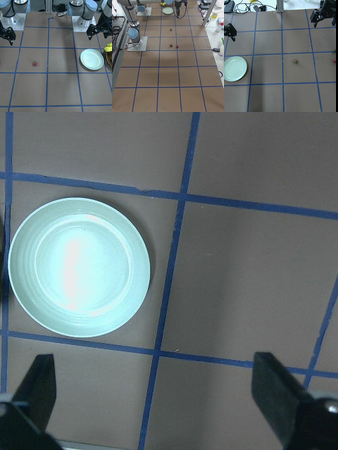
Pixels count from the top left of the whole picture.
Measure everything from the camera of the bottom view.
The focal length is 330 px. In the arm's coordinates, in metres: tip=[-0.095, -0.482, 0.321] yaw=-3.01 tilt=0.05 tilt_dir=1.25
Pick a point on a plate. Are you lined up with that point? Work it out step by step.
Plate: pixel (79, 267)
Going straight down, the gripper lands at: (147, 253)
Error right in the image ≈ -0.097 m
Error up in the image ≈ -0.021 m
Image right, in the arm's axes = (cos(yaw), sin(yaw)) = (cos(-3.01), sin(-3.01)) = (-0.991, -0.131)
Image up, in the arm's axes = (-sin(yaw), cos(yaw)) = (0.131, -0.991)
Move = error right · image right + error up · image up = -0.097 · (-0.991, -0.131) + (-0.021) · (0.131, -0.991) = (0.093, 0.034) m
Goal = tip + move = (-0.095, -0.482) + (0.093, 0.034) = (-0.002, -0.448) m
Length of the move = √(0.093² + 0.034²) = 0.099 m
Lined up (within 0.02 m)? 0.099 ≥ 0.02, so no
